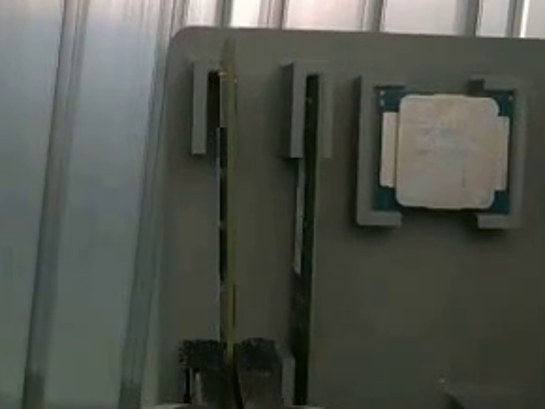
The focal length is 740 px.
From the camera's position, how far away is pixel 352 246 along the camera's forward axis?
30.3 cm

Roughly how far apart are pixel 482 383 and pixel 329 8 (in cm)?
16.3

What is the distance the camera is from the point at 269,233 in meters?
0.297

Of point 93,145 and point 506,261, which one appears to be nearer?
point 93,145

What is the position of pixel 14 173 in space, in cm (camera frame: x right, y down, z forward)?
(-10.3, -1.2, 28.7)

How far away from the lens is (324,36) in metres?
0.294

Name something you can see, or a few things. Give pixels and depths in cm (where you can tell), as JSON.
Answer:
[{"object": "ram", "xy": [226, 196]}, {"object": "grey holder", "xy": [423, 306], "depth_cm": 31.0}]

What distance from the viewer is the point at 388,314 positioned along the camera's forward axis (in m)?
0.308

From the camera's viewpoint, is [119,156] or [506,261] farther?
[506,261]

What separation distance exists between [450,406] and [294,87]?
0.145 metres

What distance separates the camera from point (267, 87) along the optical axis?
0.292 m

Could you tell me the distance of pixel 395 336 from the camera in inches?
12.19

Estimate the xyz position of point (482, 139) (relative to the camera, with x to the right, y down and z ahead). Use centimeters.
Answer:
(7.9, -2.5, 29.3)

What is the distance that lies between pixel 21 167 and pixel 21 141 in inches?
0.42

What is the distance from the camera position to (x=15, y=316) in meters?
0.292

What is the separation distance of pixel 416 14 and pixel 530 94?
0.056m

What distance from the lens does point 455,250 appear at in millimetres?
309
